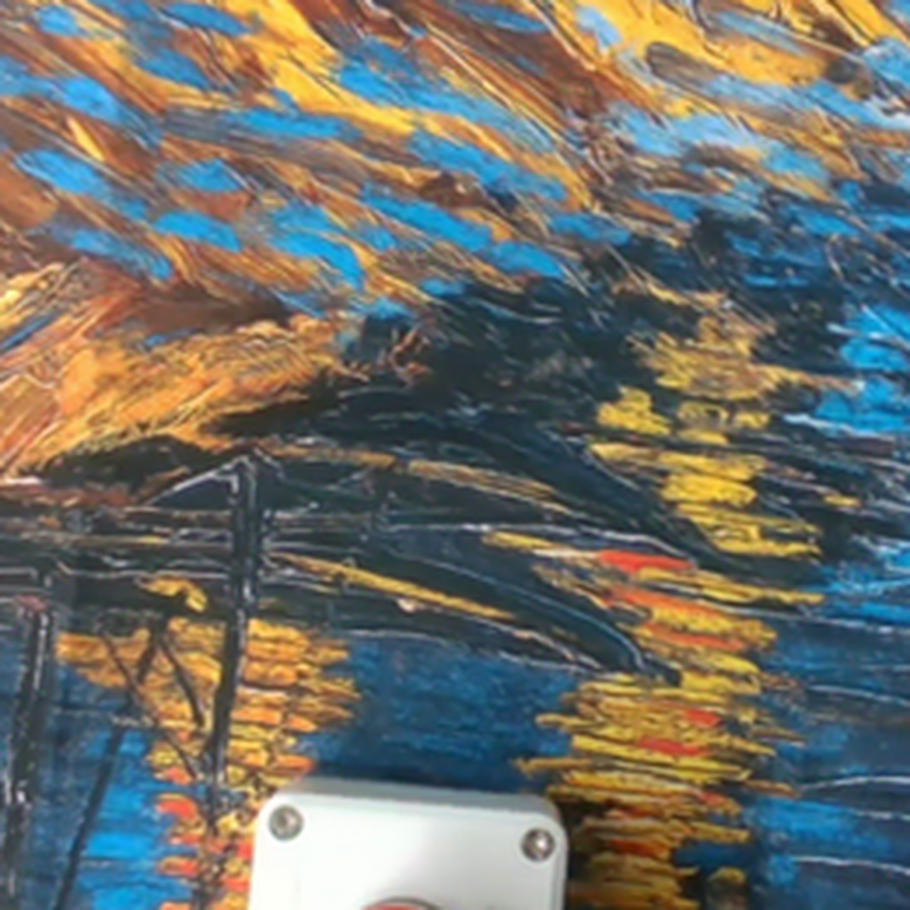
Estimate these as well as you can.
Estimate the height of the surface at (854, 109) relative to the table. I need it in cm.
0.0
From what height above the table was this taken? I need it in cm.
39.8
